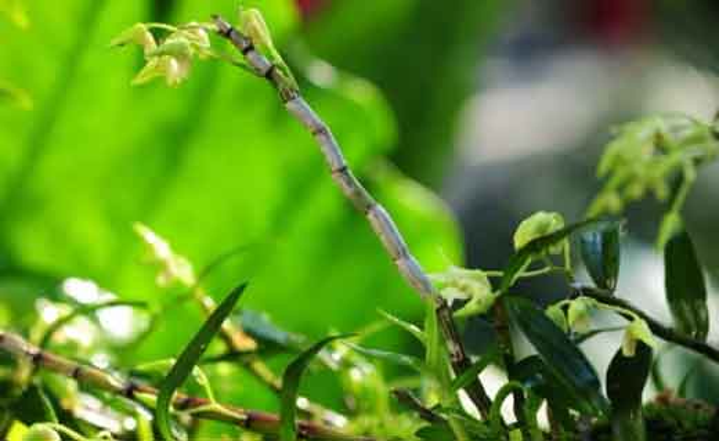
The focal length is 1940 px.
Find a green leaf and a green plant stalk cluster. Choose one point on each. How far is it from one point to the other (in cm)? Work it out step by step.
Green leaf: at (559, 355), depth ≈ 52.5 cm
Green plant stalk cluster: at (361, 202), depth ≈ 54.5 cm
Offset across the image ≈ 6.8 cm
Depth offset = 54.5 - 52.5 = 2.0 cm
Total distance = √(offset across the image² + depth offset²) = √(6.8² + 2.0²) = 7.1 cm
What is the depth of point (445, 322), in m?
0.545
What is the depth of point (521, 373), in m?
0.539
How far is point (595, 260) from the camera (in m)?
0.557
